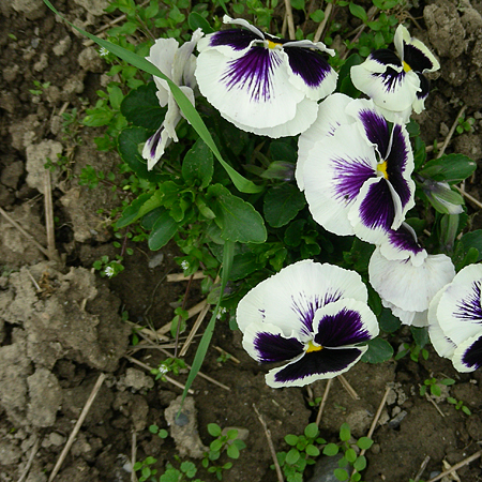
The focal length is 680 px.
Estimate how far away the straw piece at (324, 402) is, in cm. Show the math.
Opposite edges: (330, 378), (316, 425)
Actual size: about 3.2 cm
Size in the image = sqrt((330 - 316)^2 + (425 - 378)^2) = 49 px
Distance from the camera = focal length * actual size / size in the image = 680 * 3.2 / 49 = 44.4 cm
